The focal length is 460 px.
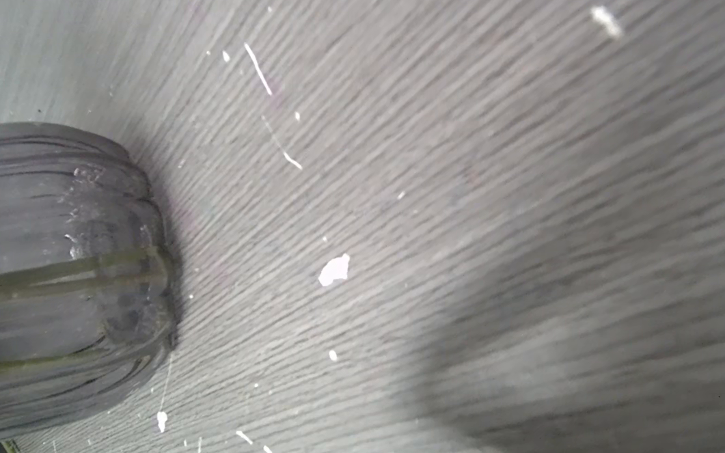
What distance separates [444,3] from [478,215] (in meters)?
0.040

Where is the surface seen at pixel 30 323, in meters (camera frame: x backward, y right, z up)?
(-0.162, -0.102, -0.029)

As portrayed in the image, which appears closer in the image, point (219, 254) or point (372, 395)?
point (372, 395)

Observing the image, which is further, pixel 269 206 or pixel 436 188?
pixel 269 206

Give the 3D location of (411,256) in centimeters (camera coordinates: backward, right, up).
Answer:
(-10.3, 1.2, -0.6)

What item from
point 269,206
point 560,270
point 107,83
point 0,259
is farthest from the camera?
point 107,83

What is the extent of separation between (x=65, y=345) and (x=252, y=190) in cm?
8.3

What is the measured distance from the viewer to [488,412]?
0.094m

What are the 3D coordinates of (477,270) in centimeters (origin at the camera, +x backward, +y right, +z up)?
(-9.1, 2.4, -0.9)

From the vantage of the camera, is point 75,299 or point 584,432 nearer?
point 584,432

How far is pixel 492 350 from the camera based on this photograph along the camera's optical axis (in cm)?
9.1

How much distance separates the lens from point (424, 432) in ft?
0.352

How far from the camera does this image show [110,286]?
0.171 m

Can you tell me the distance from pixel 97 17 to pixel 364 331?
6.59 inches

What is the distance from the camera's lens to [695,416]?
66 mm

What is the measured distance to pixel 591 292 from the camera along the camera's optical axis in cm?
7.5

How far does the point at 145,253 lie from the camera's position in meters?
0.176

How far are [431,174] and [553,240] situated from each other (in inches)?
1.15

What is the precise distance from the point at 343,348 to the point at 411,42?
0.242ft

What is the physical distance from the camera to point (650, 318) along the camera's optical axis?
0.069m

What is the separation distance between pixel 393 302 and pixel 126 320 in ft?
0.364

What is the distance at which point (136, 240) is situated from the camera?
0.175 meters

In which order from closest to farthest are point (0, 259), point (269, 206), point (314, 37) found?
point (314, 37) → point (269, 206) → point (0, 259)
